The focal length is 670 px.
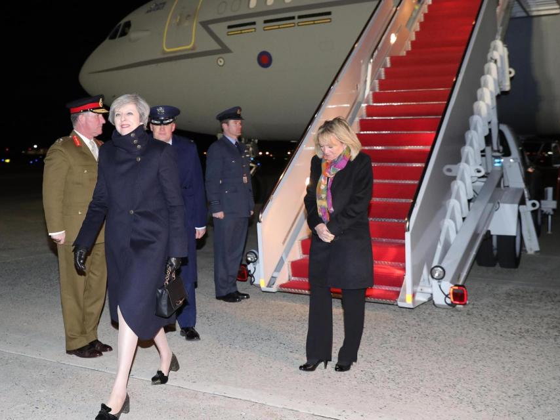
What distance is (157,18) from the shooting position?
11525 mm

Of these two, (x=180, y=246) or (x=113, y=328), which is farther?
(x=113, y=328)

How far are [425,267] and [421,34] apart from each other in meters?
4.09

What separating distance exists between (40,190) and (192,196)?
44.2 ft

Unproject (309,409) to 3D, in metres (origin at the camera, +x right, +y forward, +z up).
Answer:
(0.15, 3.39, -1.01)

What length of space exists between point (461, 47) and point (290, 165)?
293 centimetres

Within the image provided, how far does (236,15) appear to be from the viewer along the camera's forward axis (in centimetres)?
1017

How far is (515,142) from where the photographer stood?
8.27m

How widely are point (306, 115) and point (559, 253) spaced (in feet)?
14.7

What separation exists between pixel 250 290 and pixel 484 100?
3074 millimetres

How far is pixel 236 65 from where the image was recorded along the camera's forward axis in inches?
408

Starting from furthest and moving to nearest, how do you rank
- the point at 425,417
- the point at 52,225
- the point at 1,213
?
the point at 1,213, the point at 52,225, the point at 425,417

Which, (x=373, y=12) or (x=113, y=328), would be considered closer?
(x=113, y=328)

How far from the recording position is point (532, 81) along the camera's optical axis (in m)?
8.99

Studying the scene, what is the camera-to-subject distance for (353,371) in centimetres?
397

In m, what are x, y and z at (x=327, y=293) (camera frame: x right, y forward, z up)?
(0.28, 3.96, -0.50)

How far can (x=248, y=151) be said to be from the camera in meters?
11.6

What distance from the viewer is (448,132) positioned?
5.93 m

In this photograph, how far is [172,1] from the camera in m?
11.5

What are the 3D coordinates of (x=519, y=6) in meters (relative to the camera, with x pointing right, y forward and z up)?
(3.00, 8.35, 2.54)

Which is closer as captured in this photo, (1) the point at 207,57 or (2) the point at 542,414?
(2) the point at 542,414

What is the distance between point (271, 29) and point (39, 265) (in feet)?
15.6

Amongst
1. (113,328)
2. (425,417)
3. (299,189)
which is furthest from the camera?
(299,189)
